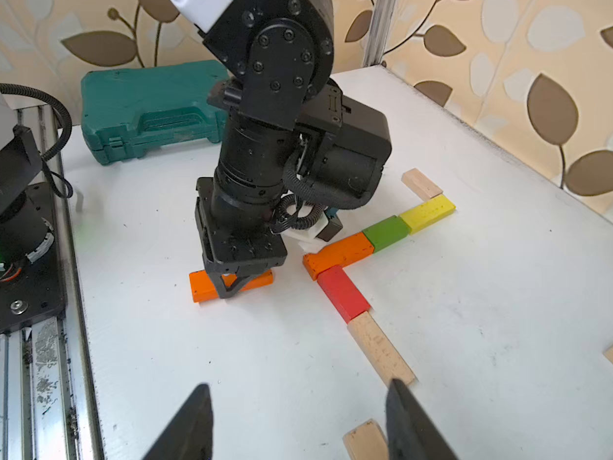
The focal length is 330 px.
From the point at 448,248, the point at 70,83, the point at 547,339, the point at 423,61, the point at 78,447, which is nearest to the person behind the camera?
the point at 78,447

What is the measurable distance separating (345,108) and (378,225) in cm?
22.7

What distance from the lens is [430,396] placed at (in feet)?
1.098

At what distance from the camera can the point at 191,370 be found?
0.321 m

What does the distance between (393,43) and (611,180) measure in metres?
0.475

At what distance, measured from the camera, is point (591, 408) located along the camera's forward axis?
0.346 meters

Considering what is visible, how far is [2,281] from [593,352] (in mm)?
646

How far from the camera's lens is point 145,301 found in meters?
0.359

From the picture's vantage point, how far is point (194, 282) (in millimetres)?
366

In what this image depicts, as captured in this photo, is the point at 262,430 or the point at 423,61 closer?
the point at 262,430

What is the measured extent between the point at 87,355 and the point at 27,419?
60mm

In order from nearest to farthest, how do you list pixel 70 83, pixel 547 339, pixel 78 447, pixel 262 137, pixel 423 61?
pixel 262 137 → pixel 78 447 → pixel 547 339 → pixel 70 83 → pixel 423 61

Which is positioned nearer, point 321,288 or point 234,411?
point 234,411

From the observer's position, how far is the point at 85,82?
524 millimetres

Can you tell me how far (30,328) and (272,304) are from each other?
251 millimetres

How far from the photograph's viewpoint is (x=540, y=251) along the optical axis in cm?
47.6

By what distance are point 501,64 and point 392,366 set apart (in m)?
0.528

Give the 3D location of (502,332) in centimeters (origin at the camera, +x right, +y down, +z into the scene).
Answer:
(22.0, 10.7, 38.9)

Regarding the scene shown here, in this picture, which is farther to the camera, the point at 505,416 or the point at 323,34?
the point at 505,416

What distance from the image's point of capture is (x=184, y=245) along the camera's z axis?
16.25 inches

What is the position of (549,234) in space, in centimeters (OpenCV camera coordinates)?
(35.3, 0.5, 50.0)

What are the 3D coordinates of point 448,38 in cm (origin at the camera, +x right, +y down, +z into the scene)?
(27.4, -34.9, 64.2)

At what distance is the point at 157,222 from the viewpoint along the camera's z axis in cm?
43.0
